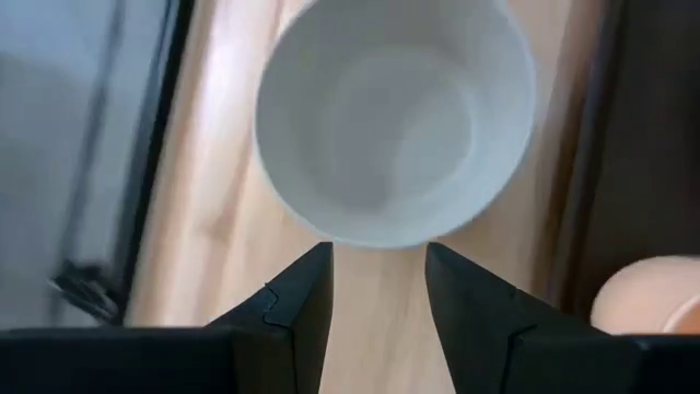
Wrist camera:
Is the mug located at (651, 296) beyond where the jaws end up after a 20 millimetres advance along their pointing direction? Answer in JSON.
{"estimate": true}

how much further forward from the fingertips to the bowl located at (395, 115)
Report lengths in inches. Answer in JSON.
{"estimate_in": 7.2}

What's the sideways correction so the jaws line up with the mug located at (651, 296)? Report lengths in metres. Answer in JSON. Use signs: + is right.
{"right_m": 0.123}

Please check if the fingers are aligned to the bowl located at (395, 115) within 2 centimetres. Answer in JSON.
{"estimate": false}

